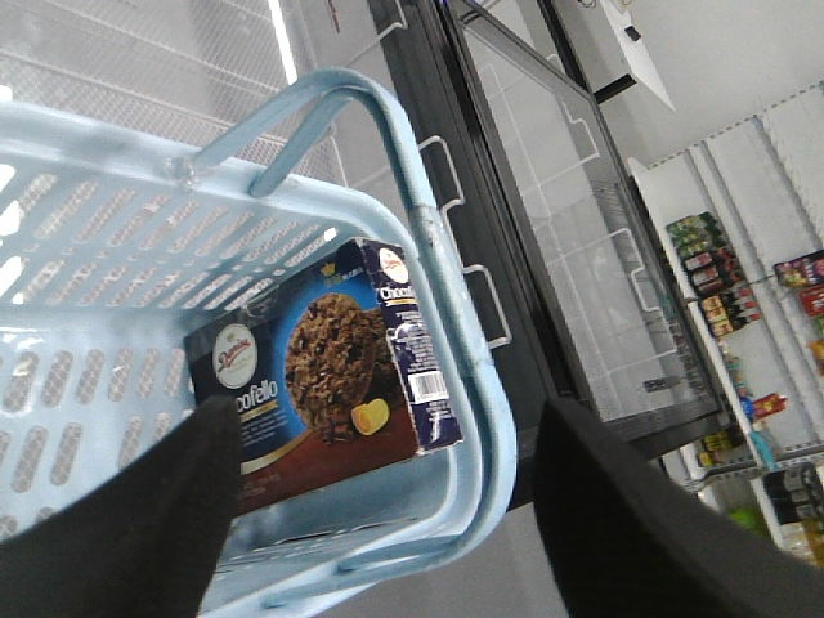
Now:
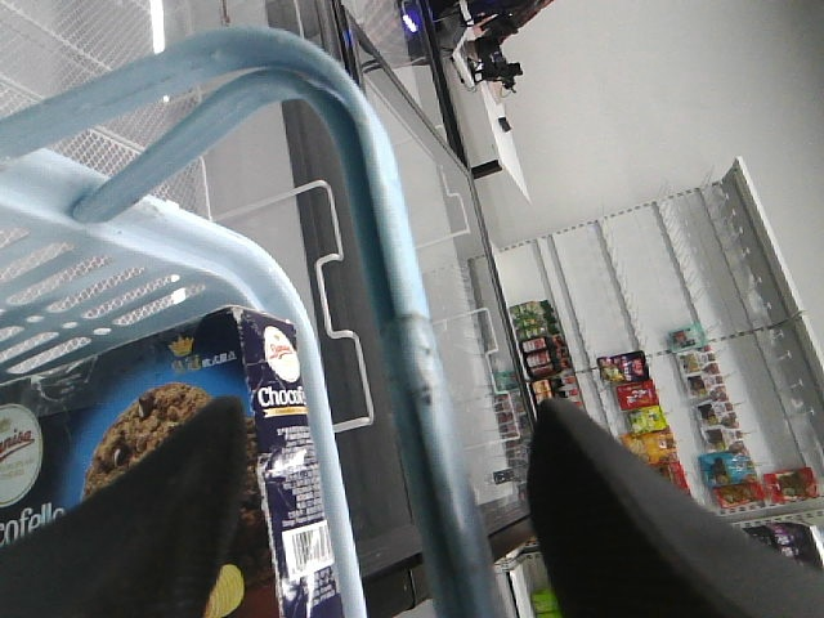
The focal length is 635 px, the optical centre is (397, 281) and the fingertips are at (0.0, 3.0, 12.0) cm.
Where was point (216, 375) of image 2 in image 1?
[353, 283]
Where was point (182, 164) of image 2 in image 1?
[308, 148]
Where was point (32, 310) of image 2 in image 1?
[235, 262]
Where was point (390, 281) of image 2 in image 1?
[409, 191]
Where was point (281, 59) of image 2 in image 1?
[342, 82]
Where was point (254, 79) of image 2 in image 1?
[333, 93]
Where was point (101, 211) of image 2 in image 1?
[265, 188]
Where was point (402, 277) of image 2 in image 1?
[414, 187]
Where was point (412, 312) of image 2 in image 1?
[421, 203]
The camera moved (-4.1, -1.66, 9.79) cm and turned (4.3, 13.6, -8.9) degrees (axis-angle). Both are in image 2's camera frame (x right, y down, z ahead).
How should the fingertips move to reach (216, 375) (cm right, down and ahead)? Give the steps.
In image 1: (353, 283)
Lens distortion: small
With the camera's turn undone = (353, 283) rotated by (-4.3, -13.6, 8.9) degrees = (193, 313)
Parallax in y = 313 - 375 = -62 px
Pixels from centre = 313 - 281 = 32 px
Depth = (focal length * move down - pixels from centre * move ahead) / parallax = (635 * (-1.66) - 32 * 9.79) / (-62) = (-1054.1 - 313.28) / (-62) = -1367.38 / (-62) = 22.1 cm
Right of the camera = (x - centre x) * depth / focal length = (216 - 397) * 22.1 / 635 = -6.3 cm
Down from the camera = (y - centre y) * depth / focal length = (375 - 281) * 22.1 / 635 = 3.3 cm
Offset = (right, down, depth) - fingertips = (-6.3, 3.3, 22.1) - (0.0, 3.0, 12.0) = (-6.3, 0.3, 10.1) cm
Between the fingers? no
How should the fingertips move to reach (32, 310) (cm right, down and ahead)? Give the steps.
In image 1: (235, 262)
Lens distortion: small
With the camera's turn undone = (235, 262) rotated by (-4.3, -13.6, 8.9) degrees = (63, 270)
Parallax in y = 270 - 310 = -40 px
Pixels from centre = 270 - 281 = -11 px
Depth = (focal length * move down - pixels from centre * move ahead) / parallax = (635 * (-1.66) - (-11) * 9.79) / (-40) = (-1054.1 - (-107.69)) / (-40) = -946.41 / (-40) = 23.7 cm
Right of the camera: about -13.5 cm
Down from the camera: about 1.1 cm
Offset = (right, down, depth) - fingertips = (-13.5, 1.1, 23.7) - (0.0, 3.0, 12.0) = (-13.5, -1.9, 11.7) cm
Between the fingers? no
